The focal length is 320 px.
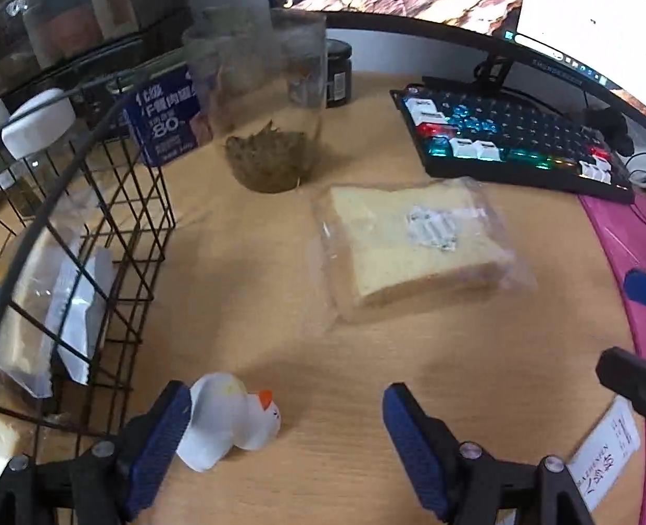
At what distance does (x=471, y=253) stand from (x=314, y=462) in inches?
5.79

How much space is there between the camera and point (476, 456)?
2.69 inches

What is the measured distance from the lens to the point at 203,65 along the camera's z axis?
13.9 cm

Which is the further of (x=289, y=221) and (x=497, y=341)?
(x=289, y=221)

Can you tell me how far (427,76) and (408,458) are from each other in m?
0.452

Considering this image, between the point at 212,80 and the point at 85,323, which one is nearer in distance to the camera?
the point at 85,323

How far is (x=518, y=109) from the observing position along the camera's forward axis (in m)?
0.274

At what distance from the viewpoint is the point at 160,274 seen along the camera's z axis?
7.47 inches

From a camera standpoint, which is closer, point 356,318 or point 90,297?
point 90,297

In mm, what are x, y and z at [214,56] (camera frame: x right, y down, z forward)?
(-51, -108, 133)

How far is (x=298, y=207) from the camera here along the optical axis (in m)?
0.223

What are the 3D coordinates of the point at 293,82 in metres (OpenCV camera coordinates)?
(-0.014, -0.102, 0.159)

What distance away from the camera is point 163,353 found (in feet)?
0.526

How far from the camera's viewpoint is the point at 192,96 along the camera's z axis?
227 millimetres

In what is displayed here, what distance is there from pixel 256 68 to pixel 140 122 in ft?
0.429

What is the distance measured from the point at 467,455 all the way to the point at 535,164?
0.906 feet

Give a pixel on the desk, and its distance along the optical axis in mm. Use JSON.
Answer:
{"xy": [341, 487], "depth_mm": 125}

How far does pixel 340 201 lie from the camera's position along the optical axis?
199 mm
